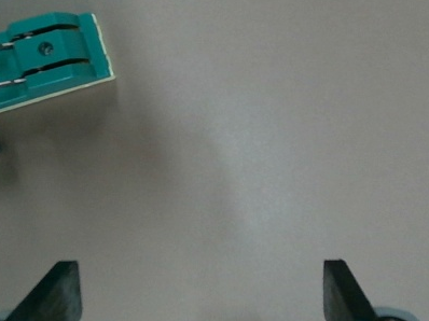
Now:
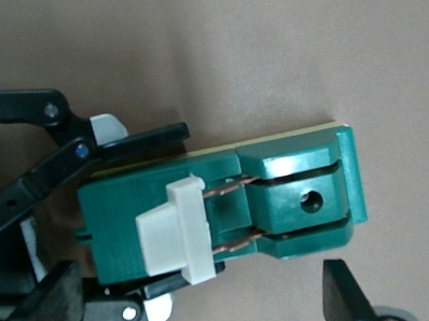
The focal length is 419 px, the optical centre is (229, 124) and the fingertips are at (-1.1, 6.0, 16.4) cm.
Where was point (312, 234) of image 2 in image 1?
[49, 70]
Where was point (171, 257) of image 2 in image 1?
out of view
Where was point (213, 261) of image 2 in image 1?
out of view
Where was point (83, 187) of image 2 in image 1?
out of view
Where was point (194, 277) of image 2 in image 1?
out of view
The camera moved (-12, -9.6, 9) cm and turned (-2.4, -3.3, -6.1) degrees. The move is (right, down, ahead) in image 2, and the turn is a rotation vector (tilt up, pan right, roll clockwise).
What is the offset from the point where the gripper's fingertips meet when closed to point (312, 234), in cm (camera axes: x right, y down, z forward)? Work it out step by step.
Same point in image 1: (49, 70)
Lens distortion: small
With the camera's turn undone = (49, 70) rotated by (2.4, 3.3, 6.1) degrees = (83, 36)
Parallax in x = 83 - 312 = -229 px
Pixels from centre = 83 - 229 = -146 px
Depth = (focal length · move right - pixels from centre · move ahead) / parallax = (419 · (-12) - (-146) · 9) / (-229) = (-5028 - (-1314)) / (-229) = -3714 / (-229) = 16.2 cm
Right of the camera = (x - centre x) · depth / focal length = (312 - 229) · 16.2 / 419 = 3.2 cm
Down from the camera = (y - centre y) · depth / focal length = (234 - 124) · 16.2 / 419 = 4.3 cm
Offset = (right, down, depth) - fingertips = (3.2, 4.3, 16.2) - (-1.1, 6.0, 16.4) = (4.3, -1.7, -0.2) cm
If I closed now, would that point be between the fingertips? maybe
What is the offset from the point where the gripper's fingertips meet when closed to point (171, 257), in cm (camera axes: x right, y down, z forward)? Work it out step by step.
Same point in image 1: out of view, so can't triangulate
Depth by eye ≈ 15.2 cm
Right of the camera = (x - centre x) · depth / focal length = (171 - 229) · 15.2 / 419 = -2.1 cm
Down from the camera = (y - centre y) · depth / focal length = (257 - 124) · 15.2 / 419 = 4.8 cm
Offset = (right, down, depth) - fingertips = (-2.1, 4.8, 15.2) - (-1.1, 6.0, 16.4) = (-1.0, -1.2, -1.2) cm
If I closed now, would that point be between the fingertips? maybe
